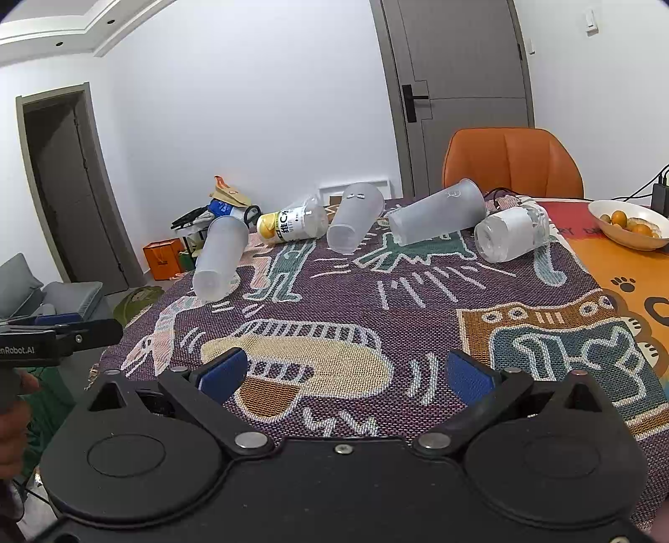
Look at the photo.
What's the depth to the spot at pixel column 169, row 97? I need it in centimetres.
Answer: 178
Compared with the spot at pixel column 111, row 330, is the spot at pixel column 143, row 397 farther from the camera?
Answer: no
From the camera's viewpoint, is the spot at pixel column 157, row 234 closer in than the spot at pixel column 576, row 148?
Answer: no
